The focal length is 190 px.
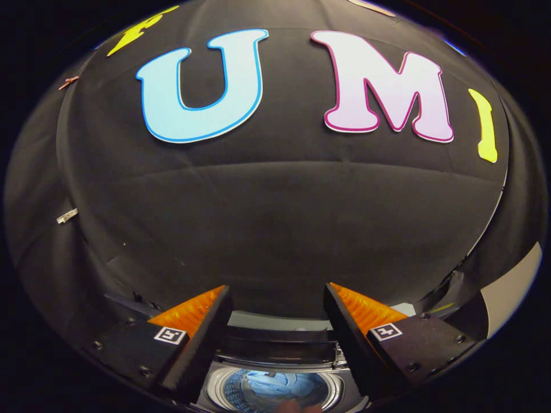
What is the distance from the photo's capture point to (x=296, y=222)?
42.0cm

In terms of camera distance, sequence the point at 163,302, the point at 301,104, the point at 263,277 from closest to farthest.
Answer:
1. the point at 301,104
2. the point at 263,277
3. the point at 163,302

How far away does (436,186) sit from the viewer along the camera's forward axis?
1.130ft

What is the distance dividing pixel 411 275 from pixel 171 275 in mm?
867

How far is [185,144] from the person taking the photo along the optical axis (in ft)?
1.138

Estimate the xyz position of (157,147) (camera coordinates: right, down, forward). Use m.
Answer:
(-0.270, -0.157, 0.350)

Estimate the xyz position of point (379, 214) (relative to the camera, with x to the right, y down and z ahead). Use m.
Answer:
(0.246, 0.020, 0.396)

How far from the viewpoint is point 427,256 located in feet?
1.454

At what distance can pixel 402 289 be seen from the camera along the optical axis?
0.532m

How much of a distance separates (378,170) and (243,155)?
0.283 meters

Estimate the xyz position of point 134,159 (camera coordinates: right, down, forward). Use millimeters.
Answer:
(-359, -142, 364)

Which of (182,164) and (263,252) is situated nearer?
(182,164)

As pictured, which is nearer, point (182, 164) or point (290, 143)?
point (290, 143)

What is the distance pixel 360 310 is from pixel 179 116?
45.2cm

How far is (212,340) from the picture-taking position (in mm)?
80

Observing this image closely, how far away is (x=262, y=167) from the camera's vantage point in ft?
1.199

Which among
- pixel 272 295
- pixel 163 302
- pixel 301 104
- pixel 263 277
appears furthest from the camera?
pixel 163 302

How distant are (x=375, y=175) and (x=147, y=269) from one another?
0.845m

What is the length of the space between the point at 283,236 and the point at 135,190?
425 mm

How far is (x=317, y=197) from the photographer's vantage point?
38.8 centimetres

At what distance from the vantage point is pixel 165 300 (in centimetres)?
70.2

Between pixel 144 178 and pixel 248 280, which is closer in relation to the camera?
pixel 144 178

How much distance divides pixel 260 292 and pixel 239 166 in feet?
1.518
